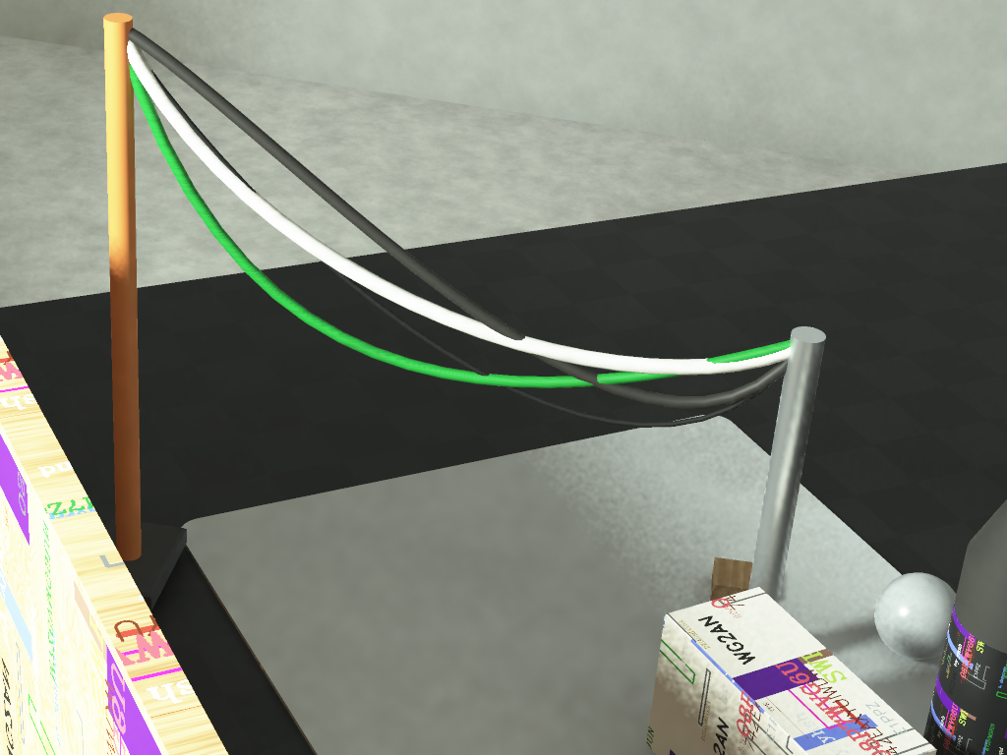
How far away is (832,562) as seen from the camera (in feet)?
4.621

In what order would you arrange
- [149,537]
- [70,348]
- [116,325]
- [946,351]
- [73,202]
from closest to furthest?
[116,325] → [149,537] → [70,348] → [946,351] → [73,202]

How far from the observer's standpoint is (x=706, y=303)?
175.2 cm

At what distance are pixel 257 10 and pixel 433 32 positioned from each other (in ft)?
1.286

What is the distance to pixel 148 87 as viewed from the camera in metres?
1.158

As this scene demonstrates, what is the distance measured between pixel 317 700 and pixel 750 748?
27.9 centimetres

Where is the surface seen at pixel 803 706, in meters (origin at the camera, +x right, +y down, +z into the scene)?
(0.166, 0.182, 1.105)

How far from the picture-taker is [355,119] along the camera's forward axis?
421.4 cm

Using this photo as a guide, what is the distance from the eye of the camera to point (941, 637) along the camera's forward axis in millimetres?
1287

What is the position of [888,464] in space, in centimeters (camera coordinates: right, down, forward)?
(29.6, 6.7, 153.7)

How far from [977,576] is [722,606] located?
16.7cm

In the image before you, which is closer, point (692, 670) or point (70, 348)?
point (692, 670)

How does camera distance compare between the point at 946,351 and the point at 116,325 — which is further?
the point at 946,351

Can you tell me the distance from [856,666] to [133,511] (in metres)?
0.483

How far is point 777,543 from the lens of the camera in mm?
1239

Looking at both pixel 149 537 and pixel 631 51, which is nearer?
pixel 149 537

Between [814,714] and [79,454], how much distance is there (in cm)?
61.6

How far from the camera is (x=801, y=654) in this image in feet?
3.763

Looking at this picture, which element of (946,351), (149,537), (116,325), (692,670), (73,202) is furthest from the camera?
(73,202)

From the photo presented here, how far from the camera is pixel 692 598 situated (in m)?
1.358

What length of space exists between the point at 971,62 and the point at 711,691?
10.321 ft

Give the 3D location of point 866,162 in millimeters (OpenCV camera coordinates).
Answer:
(766, -453, 4210)

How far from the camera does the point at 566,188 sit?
13.081 ft
